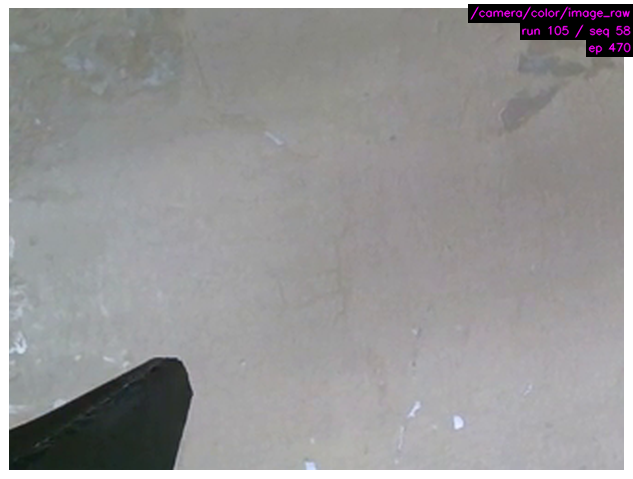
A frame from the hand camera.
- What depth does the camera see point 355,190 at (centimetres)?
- around 37.0 cm
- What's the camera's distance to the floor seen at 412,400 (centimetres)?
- around 37.2 cm
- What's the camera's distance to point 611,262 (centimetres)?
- around 37.3 cm
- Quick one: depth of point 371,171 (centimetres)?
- around 37.0 cm
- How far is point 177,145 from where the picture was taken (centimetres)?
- around 36.8 cm
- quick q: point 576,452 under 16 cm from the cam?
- no
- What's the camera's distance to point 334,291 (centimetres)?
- around 37.1 cm
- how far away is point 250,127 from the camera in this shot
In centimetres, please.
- around 36.8 cm
